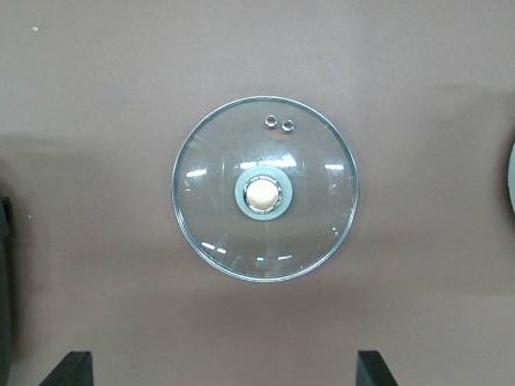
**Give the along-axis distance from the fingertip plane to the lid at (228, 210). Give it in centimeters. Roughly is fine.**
42 cm.

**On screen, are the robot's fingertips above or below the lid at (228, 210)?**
Below.

